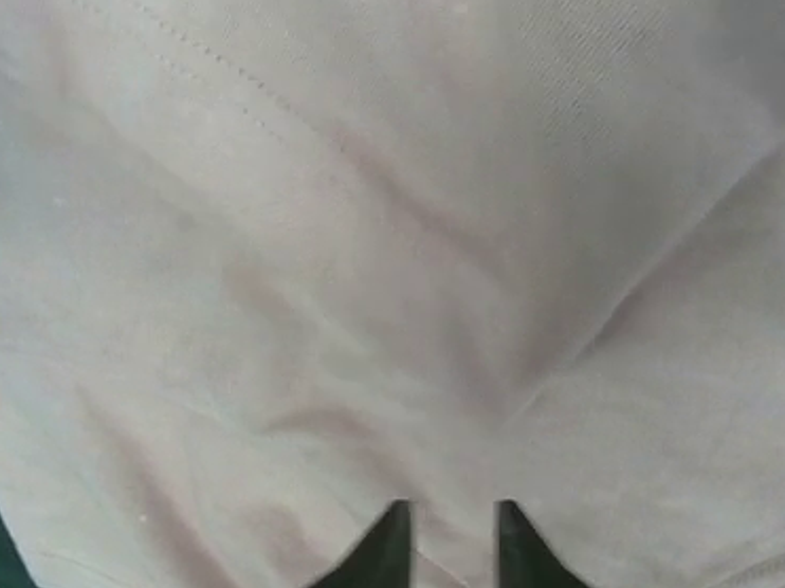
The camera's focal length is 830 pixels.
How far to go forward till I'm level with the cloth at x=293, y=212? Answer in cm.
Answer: 6.5 centimetres
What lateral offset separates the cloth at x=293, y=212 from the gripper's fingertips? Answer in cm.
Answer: left: 3.4 centimetres
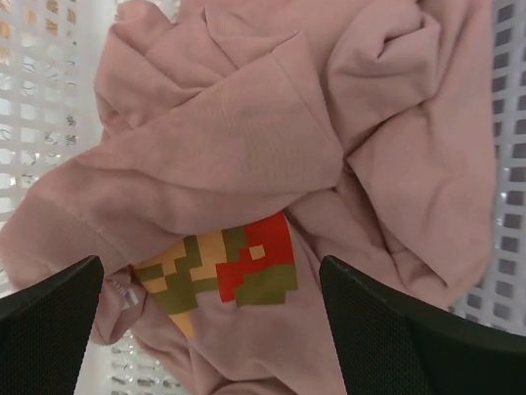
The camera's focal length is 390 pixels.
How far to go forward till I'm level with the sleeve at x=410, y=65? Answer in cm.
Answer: 5.8 centimetres
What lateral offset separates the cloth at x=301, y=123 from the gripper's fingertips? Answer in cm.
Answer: right: 3.7 centimetres
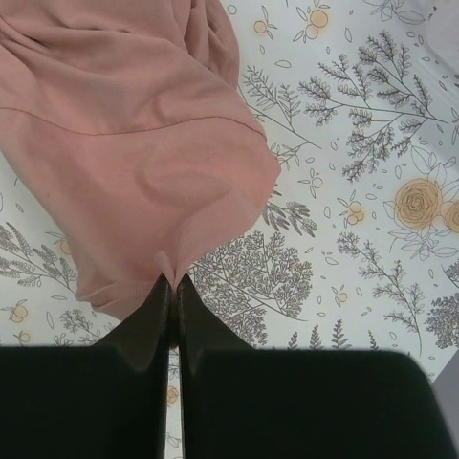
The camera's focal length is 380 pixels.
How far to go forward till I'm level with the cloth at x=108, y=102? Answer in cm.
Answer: 11.9 centimetres
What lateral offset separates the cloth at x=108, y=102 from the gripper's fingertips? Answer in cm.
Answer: left: 4.0 centimetres
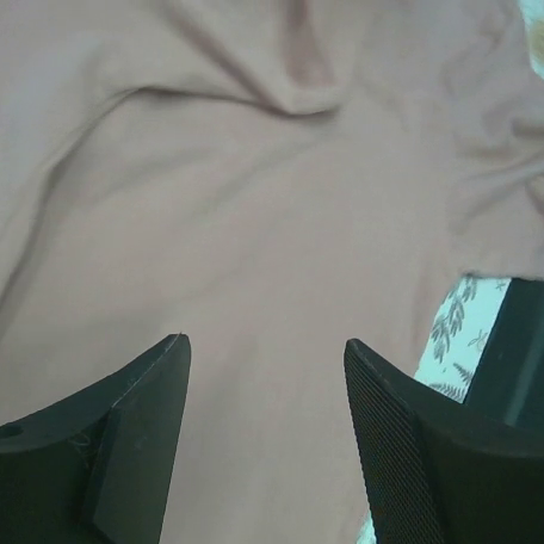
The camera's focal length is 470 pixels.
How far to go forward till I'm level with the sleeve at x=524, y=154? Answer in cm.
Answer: 24.0 centimetres
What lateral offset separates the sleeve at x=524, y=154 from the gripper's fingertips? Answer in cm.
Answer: right: 20.5 centimetres
